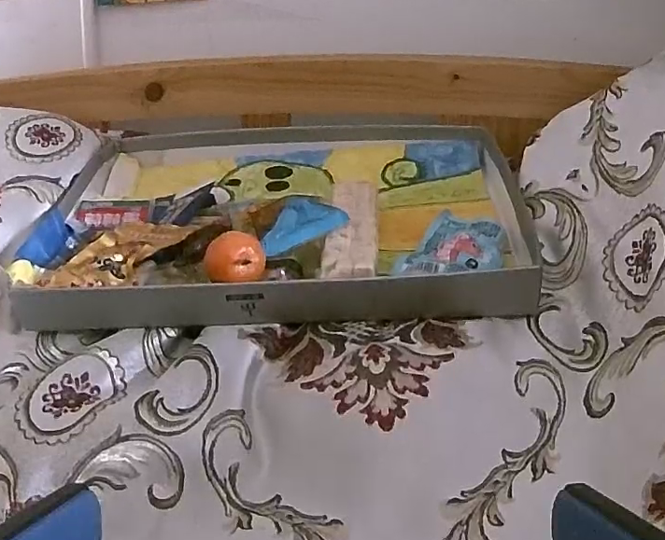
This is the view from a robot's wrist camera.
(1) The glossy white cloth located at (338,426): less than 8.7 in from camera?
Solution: No.
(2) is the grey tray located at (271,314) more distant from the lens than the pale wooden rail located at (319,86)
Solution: No.
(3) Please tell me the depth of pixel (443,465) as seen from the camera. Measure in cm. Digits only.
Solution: 35.6
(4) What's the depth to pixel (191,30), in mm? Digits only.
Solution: 689
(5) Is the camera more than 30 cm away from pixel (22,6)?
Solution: Yes.
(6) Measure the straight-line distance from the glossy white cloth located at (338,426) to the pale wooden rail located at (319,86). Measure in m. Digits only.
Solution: 0.364
